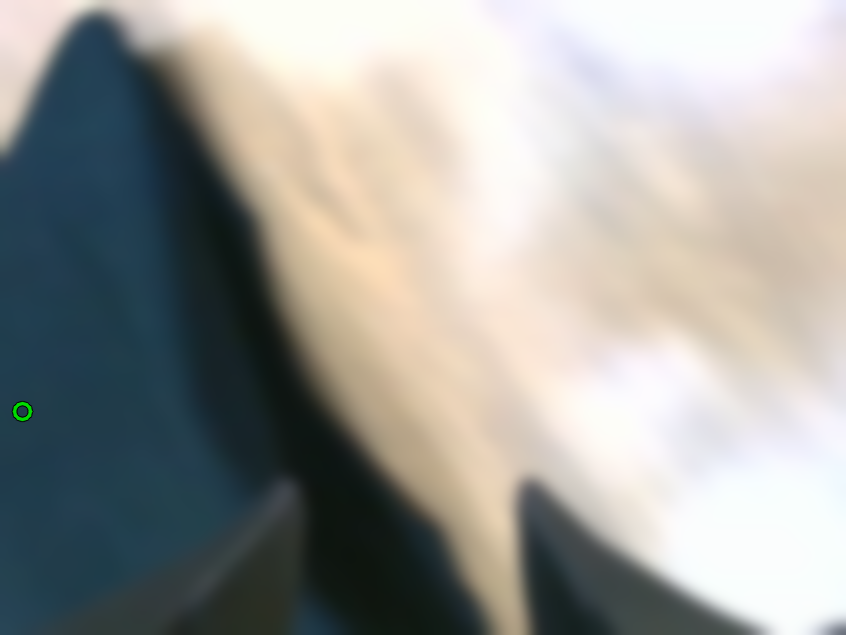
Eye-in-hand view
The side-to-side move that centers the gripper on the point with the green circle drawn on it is 0.148 meters left.
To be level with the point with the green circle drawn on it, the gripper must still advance 0.099 meters.
